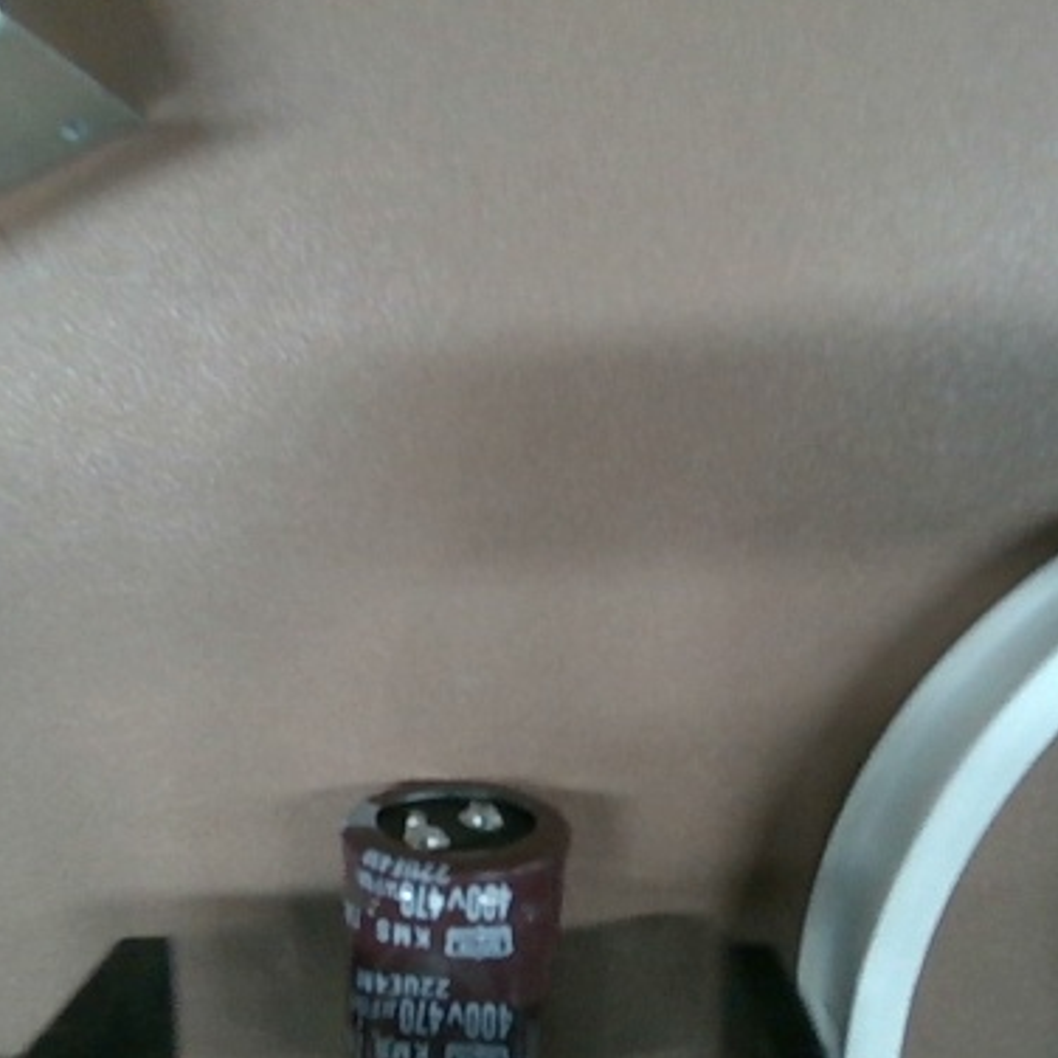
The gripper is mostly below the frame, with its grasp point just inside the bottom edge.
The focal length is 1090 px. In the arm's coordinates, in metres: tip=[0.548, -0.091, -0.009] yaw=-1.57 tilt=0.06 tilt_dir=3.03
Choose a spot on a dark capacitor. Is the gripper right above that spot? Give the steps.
Dark capacitor: at (445, 1000)
Where the gripper would land: (447, 1015)
Offset right in the image ≈ 0.002 m
Offset up in the image ≈ 0.018 m
Image right, in the arm's axes = (cos(yaw), sin(yaw)) = (cos(-1.57), sin(-1.57)) = (0.001, -1.000)
Image up, in the arm's axes = (-sin(yaw), cos(yaw)) = (1.000, 0.001)
Move = offset right * image right + offset up * image up = 0.002 * (0.001, -1.000) + 0.018 * (1.000, 0.001) = (0.018, -0.002) m
New position = tip + move = (0.548, -0.091) + (0.018, -0.002) = (0.566, -0.093) m
Length of the move = sqrt(0.018^2 + (-0.002)^2) = 0.018 m
Lined up (within 0.02 m)? 0.018 < 0.02, so yes
